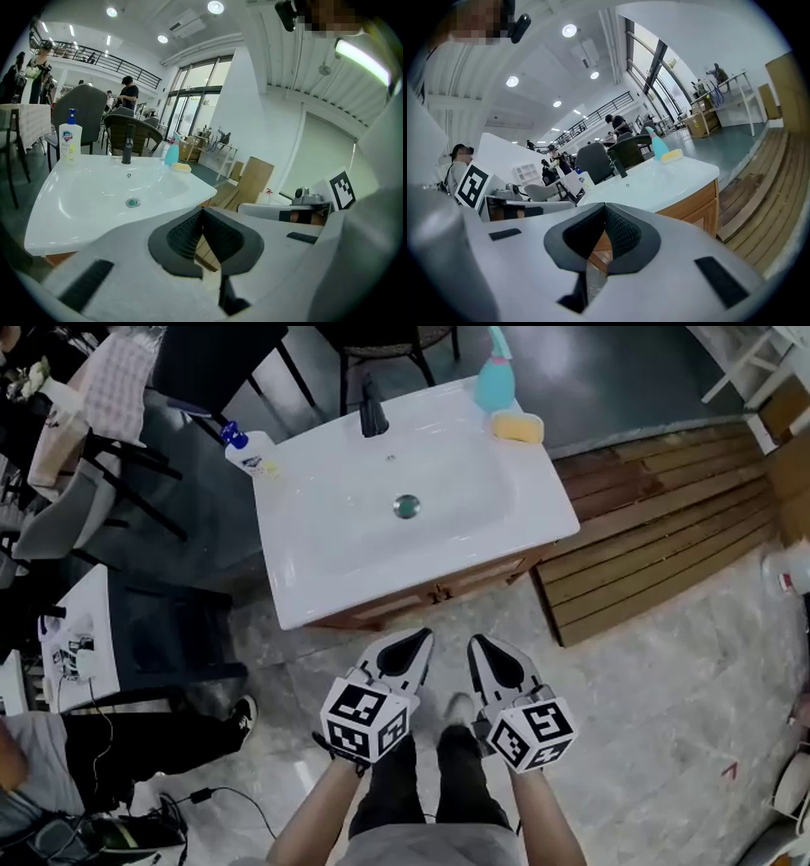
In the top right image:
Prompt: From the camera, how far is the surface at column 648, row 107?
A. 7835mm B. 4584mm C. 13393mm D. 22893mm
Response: B

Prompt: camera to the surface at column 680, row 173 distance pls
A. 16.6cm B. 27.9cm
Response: B

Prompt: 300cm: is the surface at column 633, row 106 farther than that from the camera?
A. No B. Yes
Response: B

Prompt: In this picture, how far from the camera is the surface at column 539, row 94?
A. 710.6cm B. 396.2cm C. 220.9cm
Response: B

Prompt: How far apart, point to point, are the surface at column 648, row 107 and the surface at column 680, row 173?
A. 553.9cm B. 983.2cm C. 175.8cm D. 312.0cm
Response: A

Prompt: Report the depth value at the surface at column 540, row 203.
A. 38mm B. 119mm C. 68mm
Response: B

